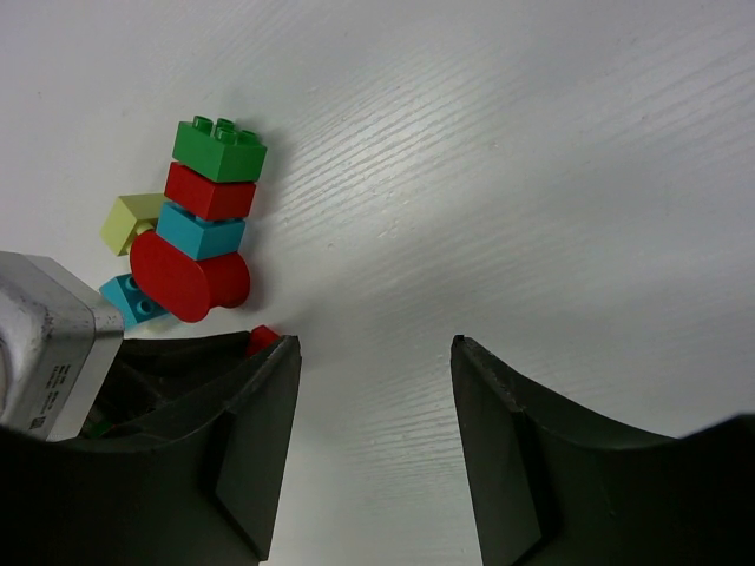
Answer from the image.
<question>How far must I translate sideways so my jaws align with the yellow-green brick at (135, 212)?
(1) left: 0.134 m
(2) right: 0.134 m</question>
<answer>1</answer>
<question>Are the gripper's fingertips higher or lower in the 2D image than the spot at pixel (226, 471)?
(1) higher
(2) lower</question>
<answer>1</answer>
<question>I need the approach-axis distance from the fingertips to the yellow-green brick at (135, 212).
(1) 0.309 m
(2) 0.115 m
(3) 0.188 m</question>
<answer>2</answer>
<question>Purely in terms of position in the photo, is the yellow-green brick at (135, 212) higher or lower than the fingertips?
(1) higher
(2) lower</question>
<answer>1</answer>
